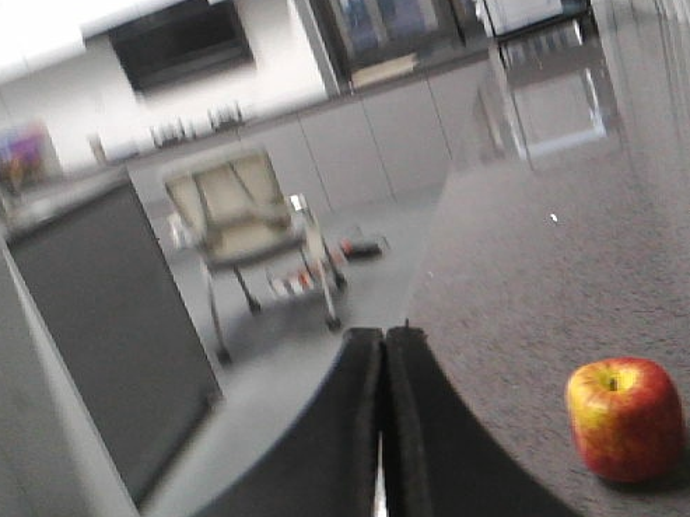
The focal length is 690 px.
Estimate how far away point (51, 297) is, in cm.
189.1
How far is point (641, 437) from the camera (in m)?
0.396
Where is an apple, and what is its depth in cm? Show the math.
Location: (624, 418)
Edge pixels: (572, 430), (682, 409)
Span in the image = √((682 − 572)² + (430 − 409)²) = 112 px
Actual span ≈ 6.4 cm
Depth = focal length × actual span / span in the image = 690 × 6.4 / 112 = 39.4 cm
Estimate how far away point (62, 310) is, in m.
1.922
